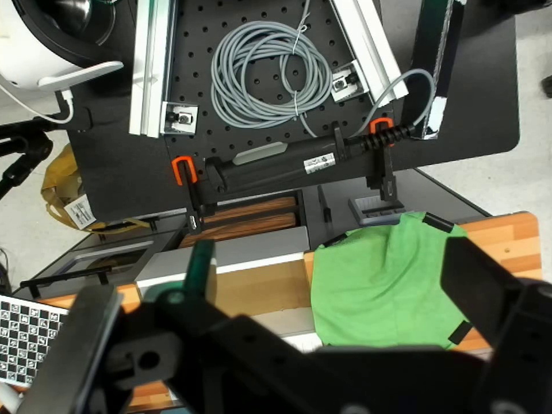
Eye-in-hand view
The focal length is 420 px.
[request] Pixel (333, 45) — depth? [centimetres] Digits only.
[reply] 66.1
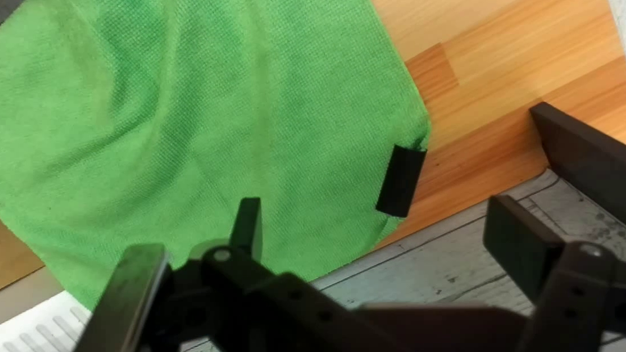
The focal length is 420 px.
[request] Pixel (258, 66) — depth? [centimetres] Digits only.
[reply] 26.5
